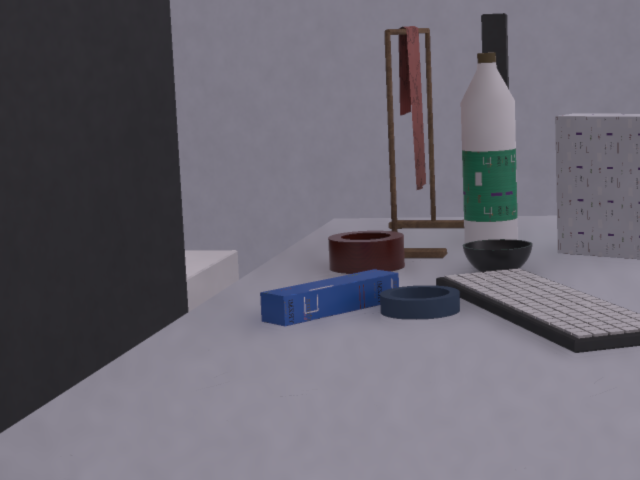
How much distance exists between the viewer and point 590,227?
2072 millimetres

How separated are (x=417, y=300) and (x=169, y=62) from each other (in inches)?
44.79

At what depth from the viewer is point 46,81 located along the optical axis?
2.099 meters

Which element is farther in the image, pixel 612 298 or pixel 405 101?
pixel 405 101

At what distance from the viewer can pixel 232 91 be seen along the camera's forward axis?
5.548 metres

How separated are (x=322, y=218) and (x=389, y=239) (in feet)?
10.988

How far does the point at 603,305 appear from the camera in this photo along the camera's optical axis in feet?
5.341

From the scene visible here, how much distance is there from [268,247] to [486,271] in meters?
3.629

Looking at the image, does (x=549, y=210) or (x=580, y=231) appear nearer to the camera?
(x=580, y=231)

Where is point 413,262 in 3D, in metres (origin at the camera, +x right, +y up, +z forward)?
(0.144, -0.035, 2.092)

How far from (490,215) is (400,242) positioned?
0.236 m

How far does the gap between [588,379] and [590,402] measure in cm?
8.5

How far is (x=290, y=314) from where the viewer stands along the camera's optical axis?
1674 mm

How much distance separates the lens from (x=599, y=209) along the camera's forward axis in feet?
6.751

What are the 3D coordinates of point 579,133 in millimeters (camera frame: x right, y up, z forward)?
(393, 161, 2061)

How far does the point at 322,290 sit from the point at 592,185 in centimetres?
56.0

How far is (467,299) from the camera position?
176.8 cm

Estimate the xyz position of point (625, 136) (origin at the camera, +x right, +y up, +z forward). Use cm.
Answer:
(45.2, 15.3, 201.3)

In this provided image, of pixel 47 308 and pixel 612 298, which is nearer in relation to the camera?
pixel 612 298

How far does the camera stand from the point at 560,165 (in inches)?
82.24

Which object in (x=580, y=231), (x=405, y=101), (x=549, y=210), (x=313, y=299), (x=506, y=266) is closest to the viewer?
(x=313, y=299)

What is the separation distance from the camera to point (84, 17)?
7.363 feet

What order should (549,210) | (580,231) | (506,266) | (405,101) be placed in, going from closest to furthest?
1. (506,266)
2. (580,231)
3. (405,101)
4. (549,210)
